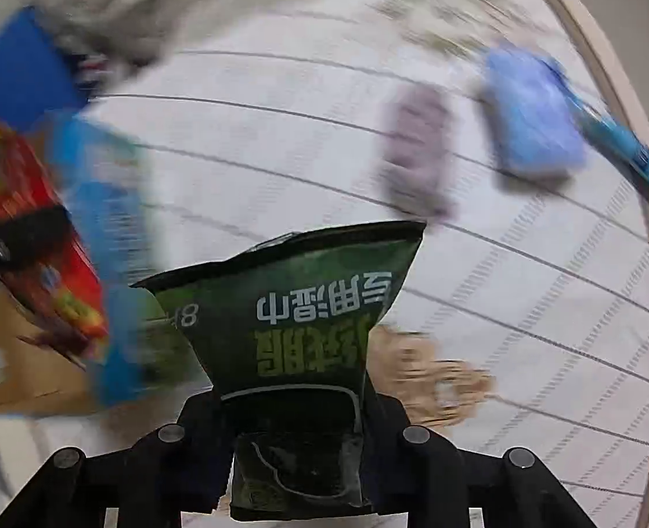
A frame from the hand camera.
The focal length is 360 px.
(1) Camera-to-point at (159,406) range? Use millimetres.
Solution: 323 mm
(2) what is distance of the point at (541,71) to the camera
Use millimetres.
Solution: 211 mm
(3) Please compute the straight-line distance between the point at (159,406) and the point at (573,130). Use millimetres.
Solution: 451 mm
(4) Which one's nearer, the point at (573,130) or the point at (544,353)?
Solution: The point at (573,130)
(5) How far back is the point at (556,438) relative to the point at (396,248), as seen by the camera? Use millimetres.
Solution: 156 mm
(6) The point at (515,14) is how far from the camera? Use millimetres.
Solution: 257 mm
(7) If I drew a straight line from the point at (556,438) to the point at (541,71), how long would it be? Use millimetres.
Solution: 304 mm
